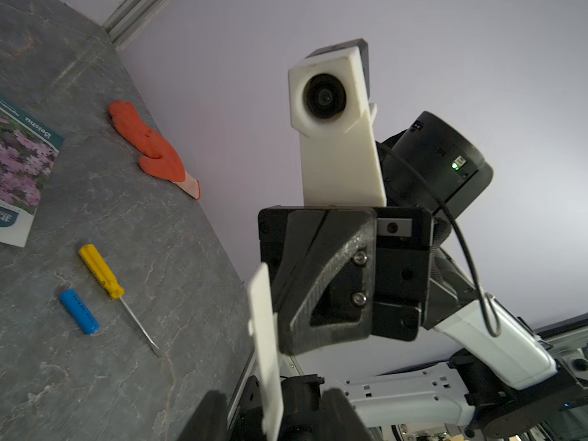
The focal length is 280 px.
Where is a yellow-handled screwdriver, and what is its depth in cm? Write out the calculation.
Pixel: (90, 257)
Edge pixels: (84, 246), (159, 356)
Span in pixels = sqrt((159 - 84)^2 + (356 - 246)^2) = 133 px
Physical span ≈ 15.9 cm
Depth = focal length * physical span / span in pixels = 280 * 15.9 / 133 = 33.5 cm
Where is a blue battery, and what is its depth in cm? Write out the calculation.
Pixel: (87, 323)
Edge pixels: (65, 292), (94, 332)
Span in pixels = sqrt((94 - 65)^2 + (332 - 292)^2) = 49 px
Physical span ≈ 4.8 cm
Depth = focal length * physical span / span in pixels = 280 * 4.8 / 49 = 27.4 cm
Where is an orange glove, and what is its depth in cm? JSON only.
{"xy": [160, 162], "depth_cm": 54.9}
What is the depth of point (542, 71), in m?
0.522
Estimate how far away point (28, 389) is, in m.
0.239
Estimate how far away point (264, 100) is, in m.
0.618
